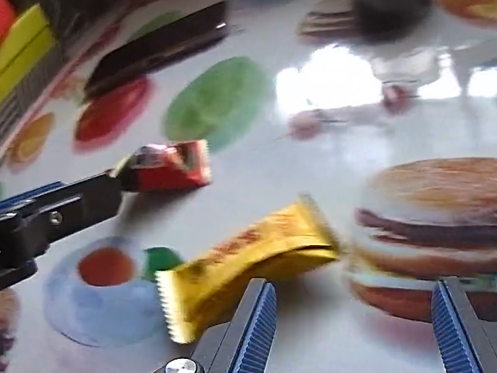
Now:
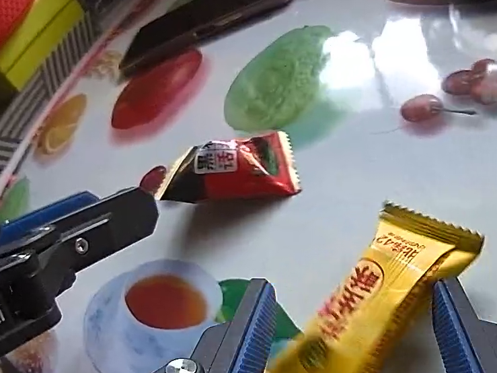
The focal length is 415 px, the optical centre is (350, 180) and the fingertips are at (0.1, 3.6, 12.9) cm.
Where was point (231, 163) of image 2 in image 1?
[159, 161]
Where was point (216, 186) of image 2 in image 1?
[147, 178]
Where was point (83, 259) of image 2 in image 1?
[55, 231]
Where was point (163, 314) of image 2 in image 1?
[103, 275]
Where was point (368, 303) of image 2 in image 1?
[233, 260]
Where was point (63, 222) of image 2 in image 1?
[42, 198]
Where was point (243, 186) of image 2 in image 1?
[167, 179]
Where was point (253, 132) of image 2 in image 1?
[181, 140]
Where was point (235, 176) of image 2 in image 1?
[161, 171]
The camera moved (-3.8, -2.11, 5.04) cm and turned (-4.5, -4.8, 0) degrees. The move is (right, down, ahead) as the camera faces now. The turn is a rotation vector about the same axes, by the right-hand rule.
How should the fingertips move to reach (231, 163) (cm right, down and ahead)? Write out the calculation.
Same point in image 1: (159, 161)
Lens distortion: significant, but it mostly cancels in the depth
Corrected for the turn = (159, 161) rotated by (4.5, 4.8, 0) degrees = (199, 129)
Parallax in y = 129 - 163 = -34 px
Pixels from centre = 129 - 180 = -51 px
Depth = (focal length * move down - pixels from centre * move ahead) / parallax = (415 * (-2.11) - (-51) * 5.04) / (-34) = (-875.65 - (-257.04)) / (-34) = -618.61 / (-34) = 18.2 cm
Right of the camera ~ -5.4 cm
Down from the camera ~ -0.8 cm
Offset = (right, down, depth) - fingertips = (-5.4, -0.8, 18.2) - (0.1, 3.6, 12.9) = (-5.5, -4.4, 5.3) cm
Would closing now pinch that exact spot? no
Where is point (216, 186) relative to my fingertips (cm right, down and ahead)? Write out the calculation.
Same point in image 1: (147, 178)
Lens distortion: significant, but it mostly cancels in the depth
Corrected for the turn = (147, 178) rotated by (4.5, 4.8, 0) degrees = (188, 146)
Parallax in y = 146 - 186 = -40 px
Pixels from centre = 146 - 180 = -34 px
Depth = (focal length * move down - pixels from centre * move ahead) / parallax = (415 * (-2.11) - (-34) * 5.04) / (-40) = (-875.65 - (-171.36)) / (-40) = -704.29 / (-40) = 17.6 cm
Right of the camera ~ -5.9 cm
Down from the camera ~ 0.2 cm
Offset = (right, down, depth) - fingertips = (-5.9, 0.2, 17.6) - (0.1, 3.6, 12.9) = (-6.0, -3.4, 4.7) cm
Would closing now pinch that exact spot? no
